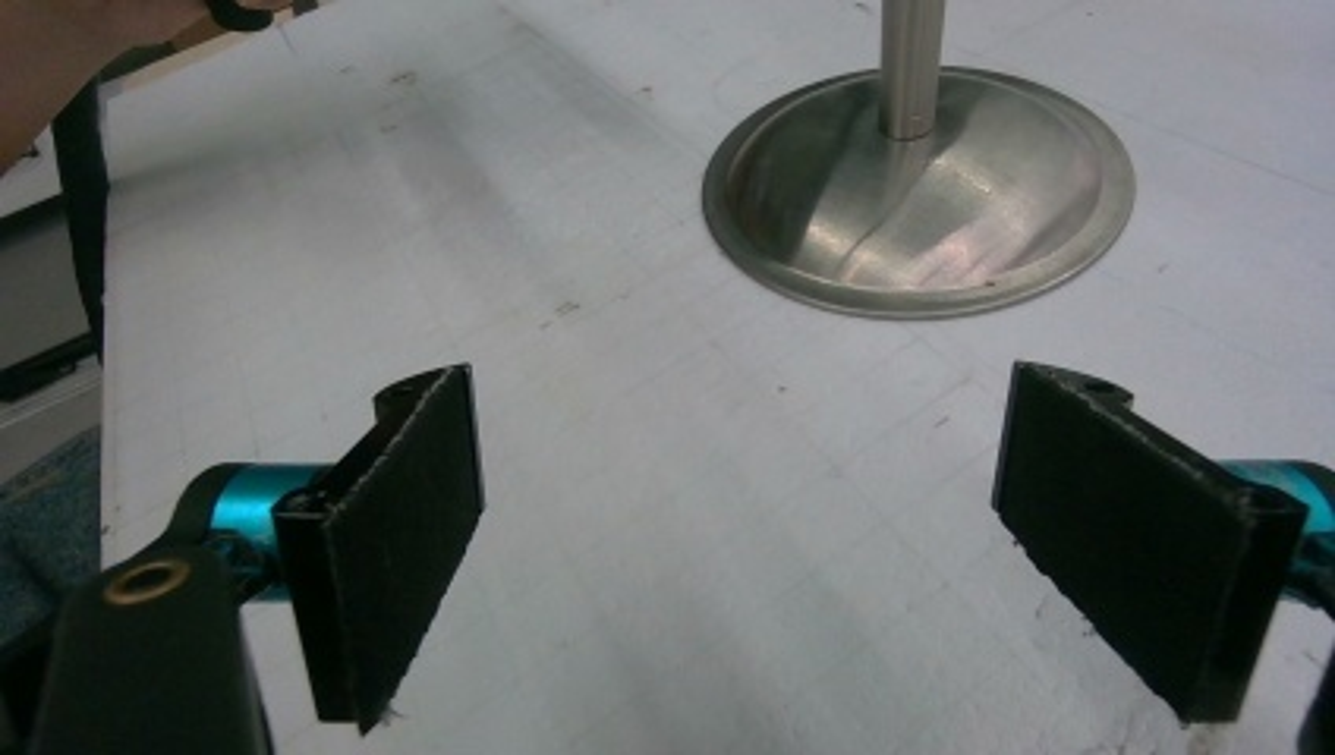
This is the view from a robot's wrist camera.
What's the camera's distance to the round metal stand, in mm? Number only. 233
